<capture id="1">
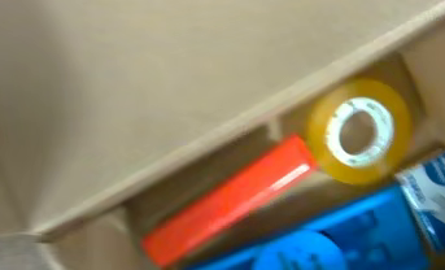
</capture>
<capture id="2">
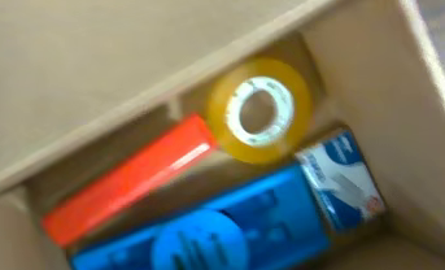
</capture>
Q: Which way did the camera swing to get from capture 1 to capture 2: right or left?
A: right
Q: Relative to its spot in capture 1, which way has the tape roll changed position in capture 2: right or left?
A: left
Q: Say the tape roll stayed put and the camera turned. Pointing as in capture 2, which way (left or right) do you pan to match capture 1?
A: left
